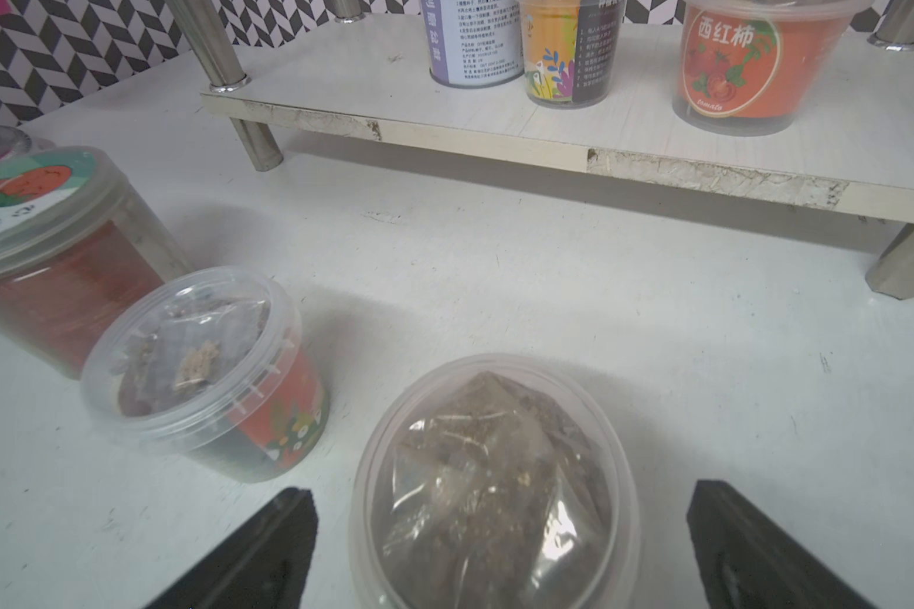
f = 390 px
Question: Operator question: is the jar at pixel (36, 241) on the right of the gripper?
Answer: no

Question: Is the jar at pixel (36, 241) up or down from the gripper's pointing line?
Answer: In gripper coordinates, the vertical direction toward the jar at pixel (36, 241) is up.

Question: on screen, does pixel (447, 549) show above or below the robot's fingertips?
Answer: In the photo, pixel (447, 549) is below the robot's fingertips.

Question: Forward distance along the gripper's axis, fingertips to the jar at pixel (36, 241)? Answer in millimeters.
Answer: Ignoring sideways offset, the jar at pixel (36, 241) is ahead of the fingertips along the approach axis by 87 mm.

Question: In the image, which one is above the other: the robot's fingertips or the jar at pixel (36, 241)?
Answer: The jar at pixel (36, 241) appears above the robot's fingertips in the image.

